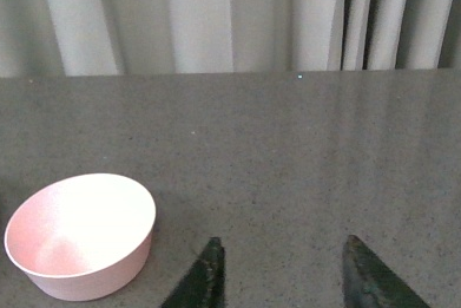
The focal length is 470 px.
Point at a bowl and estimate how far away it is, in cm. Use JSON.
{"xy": [78, 237], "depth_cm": 42.1}
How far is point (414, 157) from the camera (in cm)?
53.0
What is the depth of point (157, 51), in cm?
72.4
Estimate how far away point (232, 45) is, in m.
0.691
